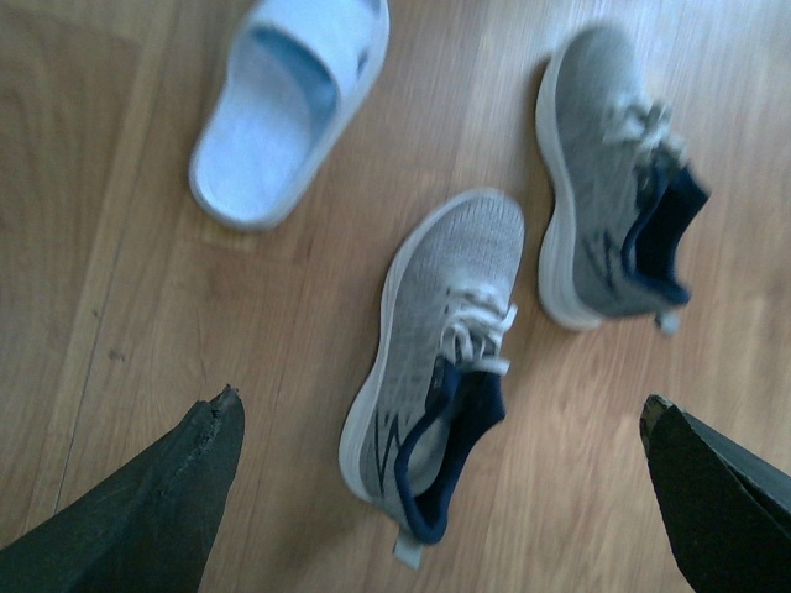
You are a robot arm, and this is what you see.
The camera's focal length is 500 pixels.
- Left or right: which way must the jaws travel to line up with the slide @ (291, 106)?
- left
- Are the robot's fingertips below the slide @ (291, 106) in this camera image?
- yes
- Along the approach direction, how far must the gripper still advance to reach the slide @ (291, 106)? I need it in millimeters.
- about 295 millimeters
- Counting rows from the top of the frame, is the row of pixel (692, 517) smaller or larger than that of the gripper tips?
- larger
